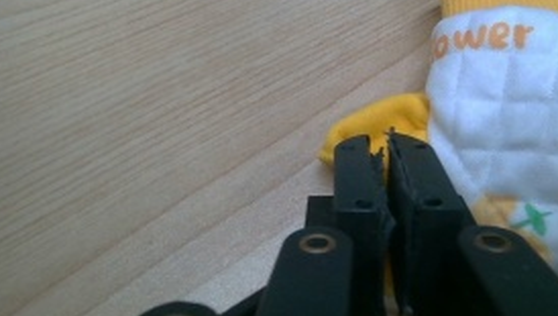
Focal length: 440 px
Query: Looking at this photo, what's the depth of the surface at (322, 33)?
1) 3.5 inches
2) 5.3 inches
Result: 2
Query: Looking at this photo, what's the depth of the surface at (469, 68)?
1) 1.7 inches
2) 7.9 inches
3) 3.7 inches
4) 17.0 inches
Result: 3
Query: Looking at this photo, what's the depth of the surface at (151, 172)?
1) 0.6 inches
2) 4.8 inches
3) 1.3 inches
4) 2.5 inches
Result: 2
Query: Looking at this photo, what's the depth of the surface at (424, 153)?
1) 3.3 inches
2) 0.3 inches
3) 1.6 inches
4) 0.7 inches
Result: 1
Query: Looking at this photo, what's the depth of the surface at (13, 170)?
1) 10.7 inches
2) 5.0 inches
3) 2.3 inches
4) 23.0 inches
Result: 2
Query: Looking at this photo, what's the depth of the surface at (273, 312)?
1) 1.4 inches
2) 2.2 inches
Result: 2
